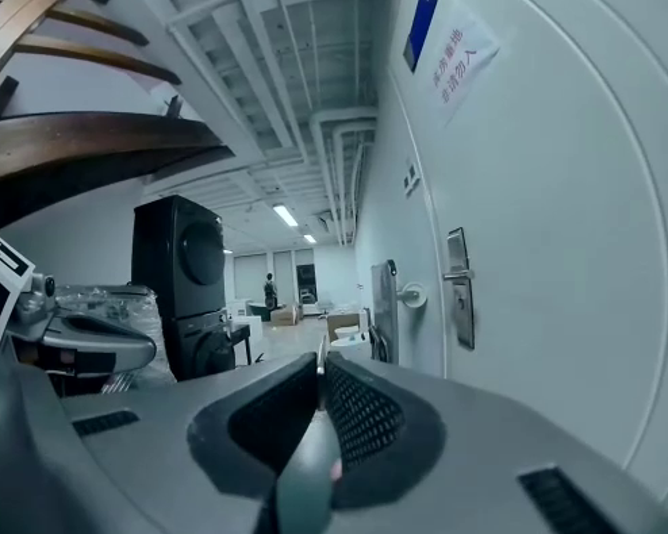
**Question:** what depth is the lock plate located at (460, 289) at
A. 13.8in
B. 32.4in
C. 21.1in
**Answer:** C

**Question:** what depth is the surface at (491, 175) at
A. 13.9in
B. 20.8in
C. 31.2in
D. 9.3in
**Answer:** A

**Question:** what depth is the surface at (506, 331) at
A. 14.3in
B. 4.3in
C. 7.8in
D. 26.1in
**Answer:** A

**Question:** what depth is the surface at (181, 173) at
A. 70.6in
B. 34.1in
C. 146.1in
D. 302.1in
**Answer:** A

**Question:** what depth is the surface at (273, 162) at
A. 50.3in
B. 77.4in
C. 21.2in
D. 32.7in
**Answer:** B

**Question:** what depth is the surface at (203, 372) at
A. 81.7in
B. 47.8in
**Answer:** B

